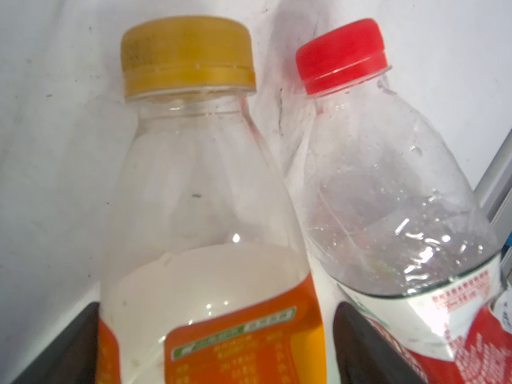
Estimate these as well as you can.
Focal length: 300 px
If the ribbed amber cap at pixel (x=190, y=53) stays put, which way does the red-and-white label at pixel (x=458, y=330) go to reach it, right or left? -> left
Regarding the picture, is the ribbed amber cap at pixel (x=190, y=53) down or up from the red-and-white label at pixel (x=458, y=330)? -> up
